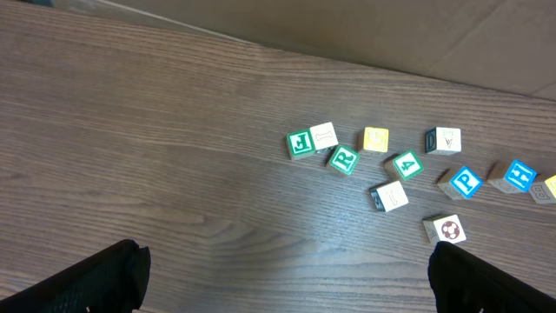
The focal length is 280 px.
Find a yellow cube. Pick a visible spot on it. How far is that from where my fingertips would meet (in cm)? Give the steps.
Where the fingertips would meet: pixel (275, 257), depth ≈ 9.5 cm
Yellow cube: pixel (373, 136), depth ≈ 35.6 cm
Ahead = object depth − fingertip depth = 35.6 − 9.5 = 26.1 cm
Right of the fingertips ≈ 12.1 cm
Down from the fingertips ≈ -6.0 cm
Total distance = √(ahead² + right² + down²) = √(26.1² + 12.1² + (-6.0)²) = 29.4 cm
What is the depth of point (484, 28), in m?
0.299
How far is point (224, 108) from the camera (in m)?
0.399
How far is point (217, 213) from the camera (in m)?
0.371
